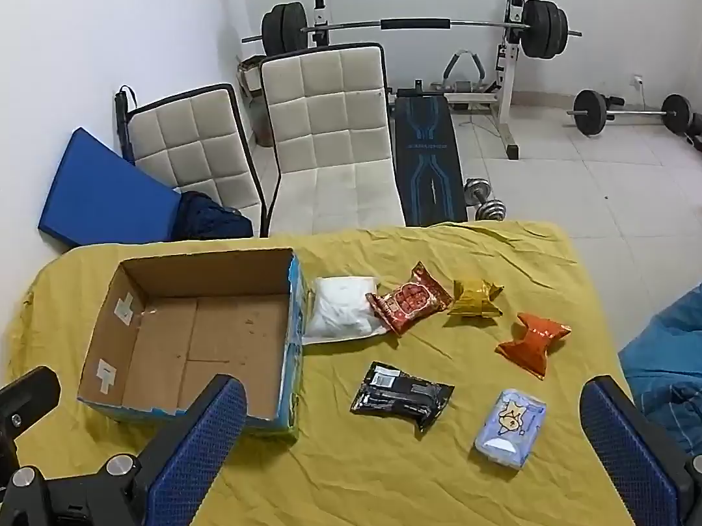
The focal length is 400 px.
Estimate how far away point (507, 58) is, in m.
1.933
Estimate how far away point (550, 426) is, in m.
0.505
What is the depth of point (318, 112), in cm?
122.8
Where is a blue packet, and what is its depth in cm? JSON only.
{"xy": [507, 433], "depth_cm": 48.1}
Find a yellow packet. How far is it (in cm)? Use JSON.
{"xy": [475, 295], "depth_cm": 60.1}
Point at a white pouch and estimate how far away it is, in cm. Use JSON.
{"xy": [341, 313], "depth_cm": 58.1}
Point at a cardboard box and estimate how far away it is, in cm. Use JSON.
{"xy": [182, 319], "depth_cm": 61.3}
